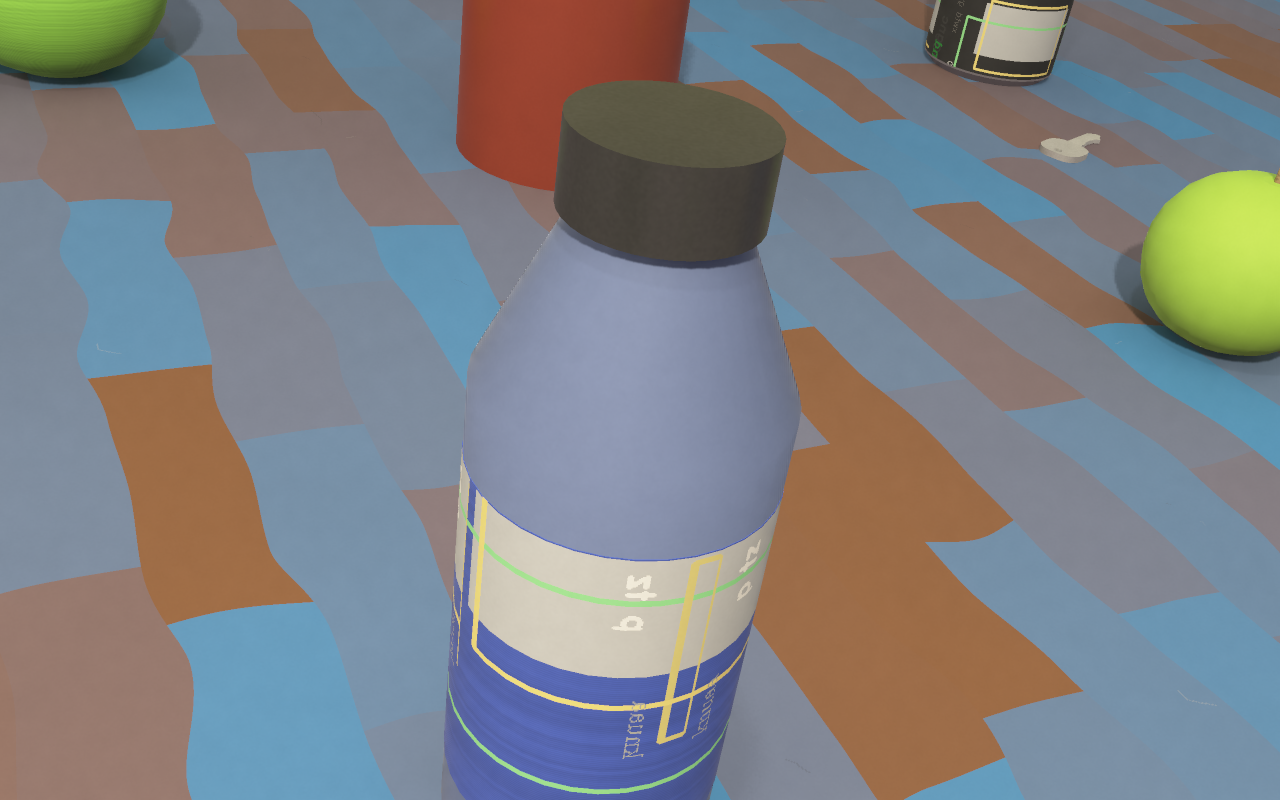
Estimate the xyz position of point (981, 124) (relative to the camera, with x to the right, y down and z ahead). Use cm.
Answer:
(15.8, -12.8, 59.0)

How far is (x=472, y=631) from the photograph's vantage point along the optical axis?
0.200 m

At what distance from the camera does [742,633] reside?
20.3 cm

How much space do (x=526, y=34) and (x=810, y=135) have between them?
15.8 cm

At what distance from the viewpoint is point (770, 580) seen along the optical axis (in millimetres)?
302

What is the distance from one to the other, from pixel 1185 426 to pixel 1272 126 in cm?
33.3

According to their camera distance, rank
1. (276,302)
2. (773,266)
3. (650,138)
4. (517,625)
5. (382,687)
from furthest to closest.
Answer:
(773,266), (276,302), (382,687), (517,625), (650,138)

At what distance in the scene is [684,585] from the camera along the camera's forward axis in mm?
183

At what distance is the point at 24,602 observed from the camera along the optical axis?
266 mm

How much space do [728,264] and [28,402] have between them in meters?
0.227

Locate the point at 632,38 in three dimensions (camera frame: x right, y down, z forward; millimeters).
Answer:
(-3, -126, 443)

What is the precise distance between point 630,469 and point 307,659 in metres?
0.123

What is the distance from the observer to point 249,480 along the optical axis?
0.308 m

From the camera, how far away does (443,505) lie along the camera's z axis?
1.017 ft

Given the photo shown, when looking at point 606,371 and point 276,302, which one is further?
point 276,302

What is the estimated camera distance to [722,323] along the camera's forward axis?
171 mm

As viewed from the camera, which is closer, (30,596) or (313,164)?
(30,596)
